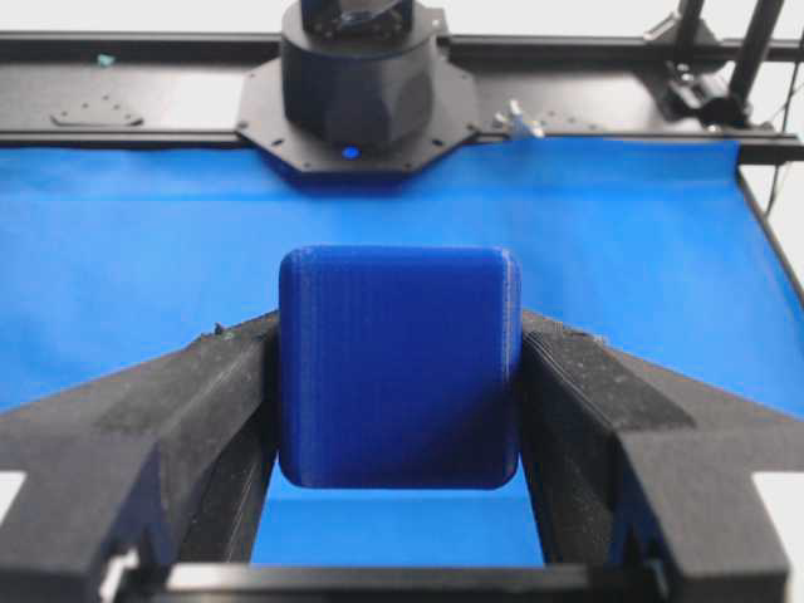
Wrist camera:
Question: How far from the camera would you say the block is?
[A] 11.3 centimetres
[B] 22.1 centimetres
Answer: A

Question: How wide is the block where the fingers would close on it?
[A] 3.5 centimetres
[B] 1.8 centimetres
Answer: A

